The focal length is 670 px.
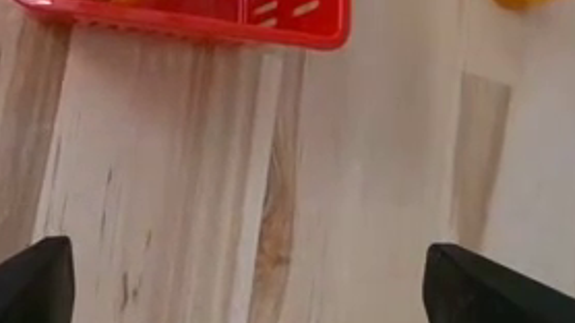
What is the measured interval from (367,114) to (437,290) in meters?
0.20

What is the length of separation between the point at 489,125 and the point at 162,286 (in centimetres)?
17.9

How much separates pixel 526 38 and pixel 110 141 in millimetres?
221

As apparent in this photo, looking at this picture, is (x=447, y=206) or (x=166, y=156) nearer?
(x=166, y=156)

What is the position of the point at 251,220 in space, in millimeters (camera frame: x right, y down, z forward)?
(-15, 24, 271)

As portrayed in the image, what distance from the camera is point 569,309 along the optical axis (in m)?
0.09

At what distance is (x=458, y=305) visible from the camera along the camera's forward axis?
4.08 inches

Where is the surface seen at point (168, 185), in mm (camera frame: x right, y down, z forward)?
(-46, 9, 255)

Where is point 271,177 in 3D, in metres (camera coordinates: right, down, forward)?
(-0.007, 0.006, 0.277)

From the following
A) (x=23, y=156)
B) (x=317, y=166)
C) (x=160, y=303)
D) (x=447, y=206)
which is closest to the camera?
(x=23, y=156)

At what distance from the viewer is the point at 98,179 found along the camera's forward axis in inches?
9.53

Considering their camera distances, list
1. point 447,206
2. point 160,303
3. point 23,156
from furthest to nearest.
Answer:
point 447,206 → point 160,303 → point 23,156

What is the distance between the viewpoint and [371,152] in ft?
0.99

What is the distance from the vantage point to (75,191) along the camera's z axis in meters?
0.24

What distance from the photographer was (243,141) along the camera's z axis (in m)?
0.27

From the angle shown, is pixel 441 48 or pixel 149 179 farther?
pixel 441 48

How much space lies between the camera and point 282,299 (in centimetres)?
27.5

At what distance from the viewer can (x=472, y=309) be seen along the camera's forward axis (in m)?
0.10

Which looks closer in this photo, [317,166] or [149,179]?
[149,179]

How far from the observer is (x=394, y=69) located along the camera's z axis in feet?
1.02

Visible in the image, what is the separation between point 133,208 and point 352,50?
121 millimetres

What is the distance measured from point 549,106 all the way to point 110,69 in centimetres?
22.6

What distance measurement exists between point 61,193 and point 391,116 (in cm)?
15.1
